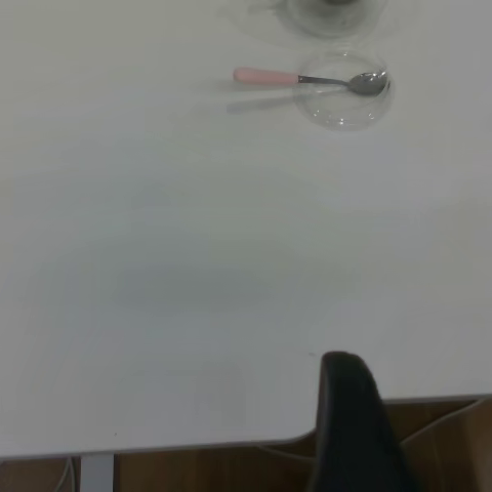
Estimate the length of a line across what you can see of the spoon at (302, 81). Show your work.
Real size ≈ 14.0 cm
Opposite edges: (235, 80), (385, 83)
Size in pixels = √((385 - 235)² + (83 - 80)²) = 150 px
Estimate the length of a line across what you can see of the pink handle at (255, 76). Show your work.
Real size ≈ 5.9 cm
Opposite edges: (233, 74), (297, 81)
Size in pixels = √((297 - 233)² + (81 - 74)²) = 64 px
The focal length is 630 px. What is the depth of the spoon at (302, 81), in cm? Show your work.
Depth = focal length × real size / size in pixels = 630 × 14.0 / 150 = 58.8 cm
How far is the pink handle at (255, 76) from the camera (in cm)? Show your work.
Depth = focal length × real size / size in pixels = 630 × 5.9 / 64 = 58.1 cm
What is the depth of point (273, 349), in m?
0.472
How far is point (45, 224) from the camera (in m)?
0.516
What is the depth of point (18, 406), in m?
0.455
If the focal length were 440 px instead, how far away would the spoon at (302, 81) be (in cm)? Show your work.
Depth = focal length × real size / size in pixels = 440 × 14.0 / 150 = 41.1 cm
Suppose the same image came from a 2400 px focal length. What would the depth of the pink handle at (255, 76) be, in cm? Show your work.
Depth = focal length × real size / size in pixels = 2400 × 5.9 / 64 = 221.2 cm
